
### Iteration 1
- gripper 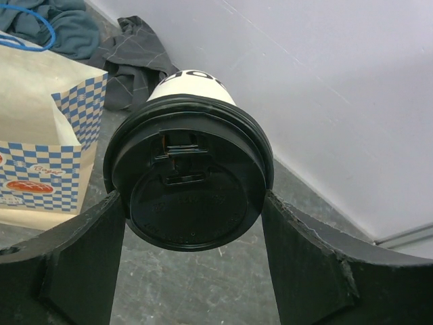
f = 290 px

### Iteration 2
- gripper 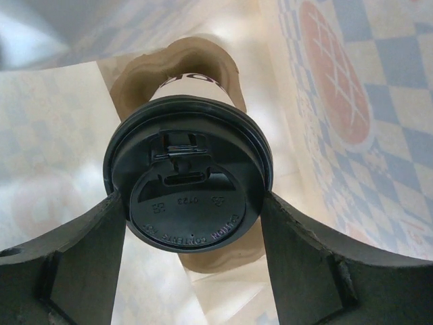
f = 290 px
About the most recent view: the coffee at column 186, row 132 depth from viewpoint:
12.6cm.
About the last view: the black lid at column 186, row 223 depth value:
14.8cm.
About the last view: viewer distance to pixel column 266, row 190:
14.4cm.
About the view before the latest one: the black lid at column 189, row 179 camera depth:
13.6cm.
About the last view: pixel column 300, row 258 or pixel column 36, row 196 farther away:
Pixel column 36, row 196.
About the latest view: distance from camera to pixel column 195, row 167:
13.4cm.
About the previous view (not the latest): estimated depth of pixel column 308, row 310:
8.8cm.
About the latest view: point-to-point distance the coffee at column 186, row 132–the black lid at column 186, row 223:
5.0cm.
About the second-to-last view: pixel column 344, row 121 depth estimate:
69.9cm.
